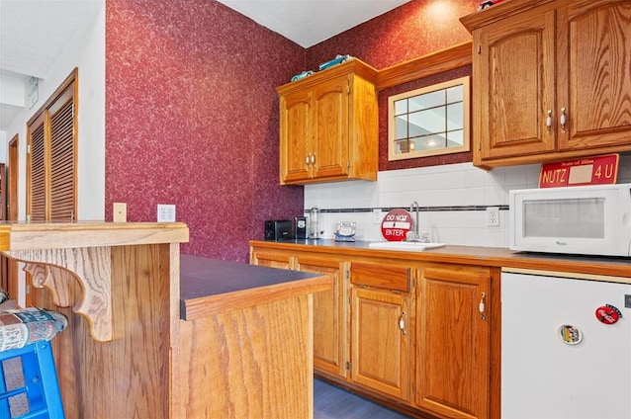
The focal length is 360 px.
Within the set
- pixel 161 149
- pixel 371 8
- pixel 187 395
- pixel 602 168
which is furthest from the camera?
pixel 371 8

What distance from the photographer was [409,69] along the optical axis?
2578mm

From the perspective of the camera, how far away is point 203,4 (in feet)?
8.32

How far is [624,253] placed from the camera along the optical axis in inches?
56.7

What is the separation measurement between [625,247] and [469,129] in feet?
3.74

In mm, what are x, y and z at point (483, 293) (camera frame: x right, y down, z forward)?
(790, 394, 1678)

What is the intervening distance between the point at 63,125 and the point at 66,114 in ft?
0.42

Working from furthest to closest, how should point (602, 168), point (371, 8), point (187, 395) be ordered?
point (371, 8), point (602, 168), point (187, 395)

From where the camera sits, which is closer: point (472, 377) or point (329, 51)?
point (472, 377)

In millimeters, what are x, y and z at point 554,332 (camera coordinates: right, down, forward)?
(981, 506, 1463)

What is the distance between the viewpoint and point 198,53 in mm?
2518

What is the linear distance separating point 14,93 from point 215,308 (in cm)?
467

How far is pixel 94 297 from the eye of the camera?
31.4 inches

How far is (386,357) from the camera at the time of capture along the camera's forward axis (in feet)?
6.70

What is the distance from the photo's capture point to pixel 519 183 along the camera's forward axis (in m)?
2.11

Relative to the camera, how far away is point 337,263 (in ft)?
7.50

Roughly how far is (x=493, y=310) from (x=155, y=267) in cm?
151

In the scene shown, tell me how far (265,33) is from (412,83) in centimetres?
131

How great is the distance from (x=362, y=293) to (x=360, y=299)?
4 cm

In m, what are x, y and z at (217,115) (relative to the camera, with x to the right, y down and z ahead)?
(-0.73, -0.70, 2.63)

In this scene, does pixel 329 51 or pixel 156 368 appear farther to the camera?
pixel 329 51

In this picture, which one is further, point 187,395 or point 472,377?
point 472,377

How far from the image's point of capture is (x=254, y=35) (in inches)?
114
